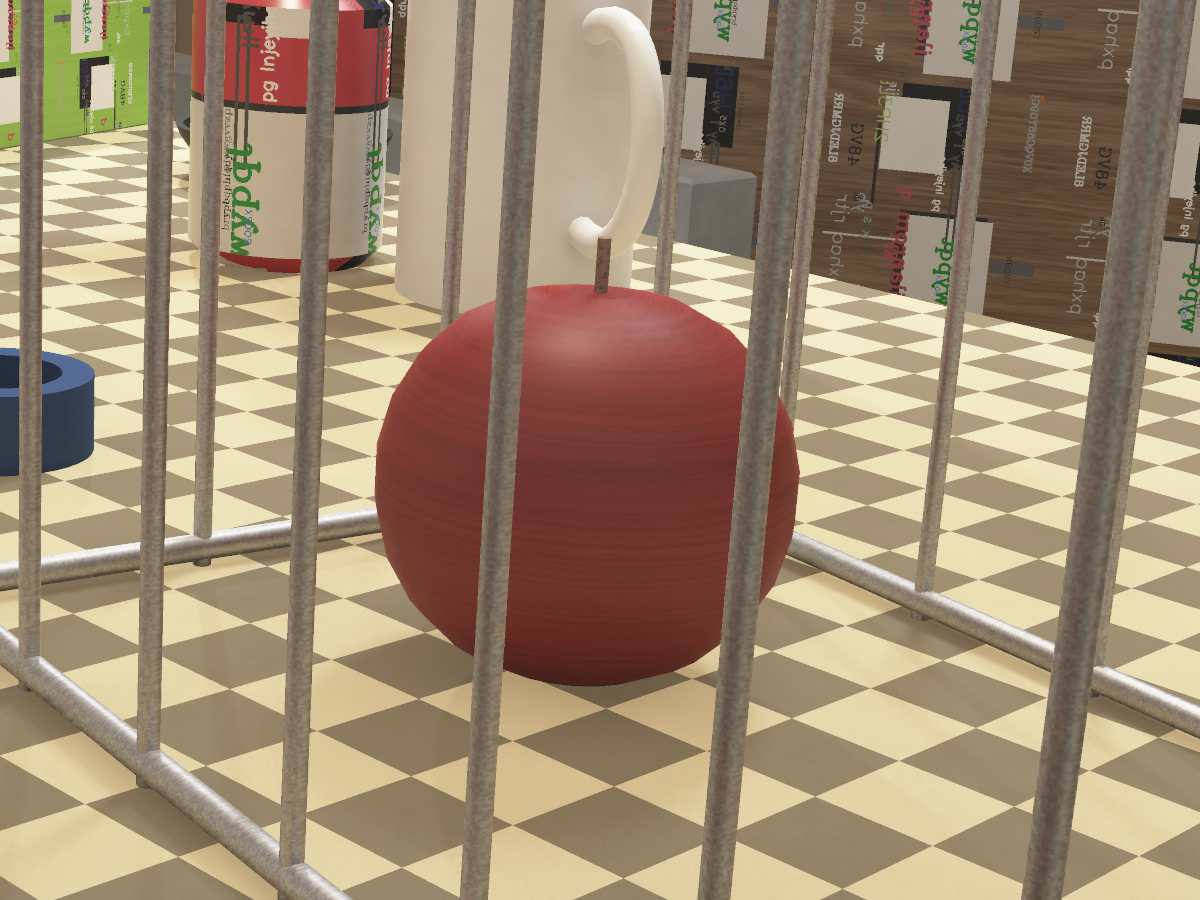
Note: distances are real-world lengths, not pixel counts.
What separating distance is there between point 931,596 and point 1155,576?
72 millimetres

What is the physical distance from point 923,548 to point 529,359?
0.116 m

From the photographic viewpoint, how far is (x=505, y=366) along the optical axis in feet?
0.946

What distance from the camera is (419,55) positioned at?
2.400 feet

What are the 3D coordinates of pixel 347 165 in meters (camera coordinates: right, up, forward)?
(-0.083, 0.094, 0.770)

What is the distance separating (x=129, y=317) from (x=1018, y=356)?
0.275 metres

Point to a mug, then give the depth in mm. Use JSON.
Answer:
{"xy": [565, 144], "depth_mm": 723}

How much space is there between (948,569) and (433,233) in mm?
266

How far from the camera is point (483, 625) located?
0.977 feet

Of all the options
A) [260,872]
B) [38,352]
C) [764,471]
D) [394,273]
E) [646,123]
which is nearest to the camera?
[764,471]

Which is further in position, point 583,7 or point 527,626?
point 583,7

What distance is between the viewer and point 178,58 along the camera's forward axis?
2.583m

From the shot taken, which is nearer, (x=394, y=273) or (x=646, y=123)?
(x=646, y=123)

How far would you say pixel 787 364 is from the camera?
0.515m

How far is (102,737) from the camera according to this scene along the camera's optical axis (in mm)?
393

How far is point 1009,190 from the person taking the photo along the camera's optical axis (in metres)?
3.009

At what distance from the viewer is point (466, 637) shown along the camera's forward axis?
0.425m

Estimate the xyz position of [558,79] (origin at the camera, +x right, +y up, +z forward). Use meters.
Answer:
(-0.013, 0.113, 0.717)
